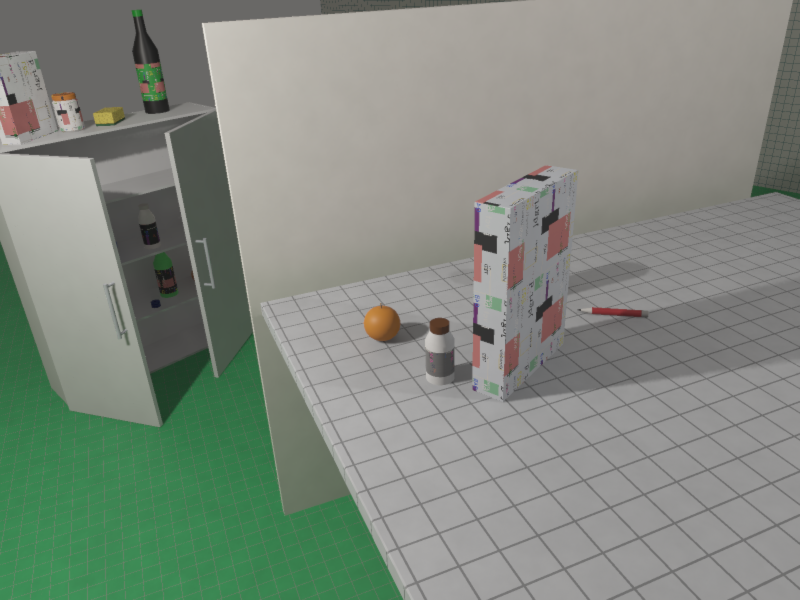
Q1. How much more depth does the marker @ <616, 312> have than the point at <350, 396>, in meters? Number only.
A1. 0.18

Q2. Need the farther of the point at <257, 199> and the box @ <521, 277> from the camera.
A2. point at <257, 199>

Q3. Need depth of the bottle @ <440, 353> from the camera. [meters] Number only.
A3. 0.98

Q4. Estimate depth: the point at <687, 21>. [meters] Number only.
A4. 1.49

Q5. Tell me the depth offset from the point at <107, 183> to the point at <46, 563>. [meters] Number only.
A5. -0.59

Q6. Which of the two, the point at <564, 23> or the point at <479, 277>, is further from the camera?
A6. point at <564, 23>

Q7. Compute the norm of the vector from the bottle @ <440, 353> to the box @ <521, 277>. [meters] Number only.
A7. 0.17

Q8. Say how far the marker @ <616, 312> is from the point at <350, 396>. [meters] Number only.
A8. 0.51

